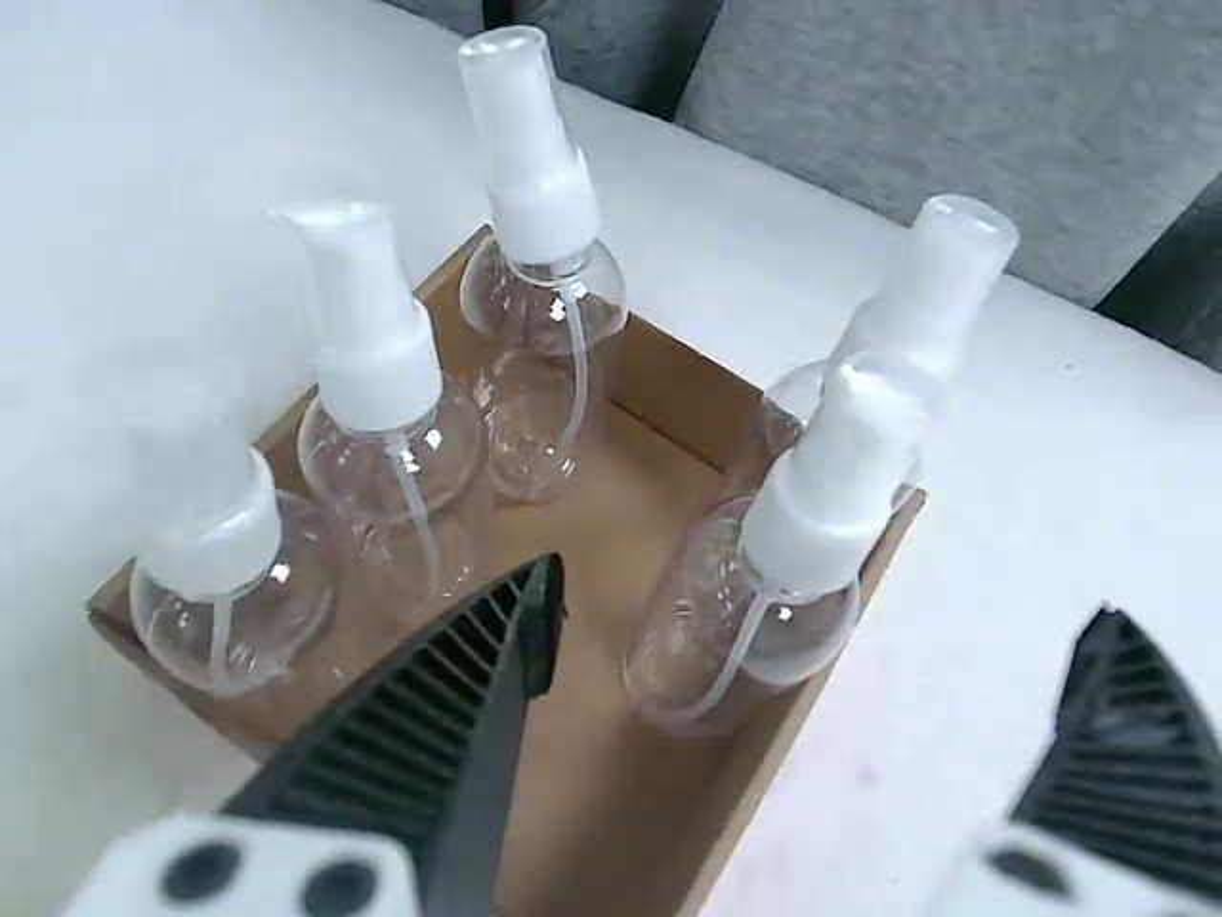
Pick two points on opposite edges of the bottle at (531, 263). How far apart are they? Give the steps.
Real size ≈ 3.5 cm
Opposite edges: (464, 272), (610, 253)
Size in pixels = √((610 − 464)² + (272 − 253)²) = 147 px
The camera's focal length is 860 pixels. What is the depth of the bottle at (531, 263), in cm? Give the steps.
Depth = focal length × real size / size in pixels = 860 × 3.5 / 147 = 20.5 cm
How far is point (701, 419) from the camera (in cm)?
27.9
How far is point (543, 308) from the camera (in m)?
0.197
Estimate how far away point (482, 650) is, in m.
0.111
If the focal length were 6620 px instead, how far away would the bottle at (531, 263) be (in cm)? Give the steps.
Depth = focal length × real size / size in pixels = 6620 × 3.5 / 147 = 157.6 cm
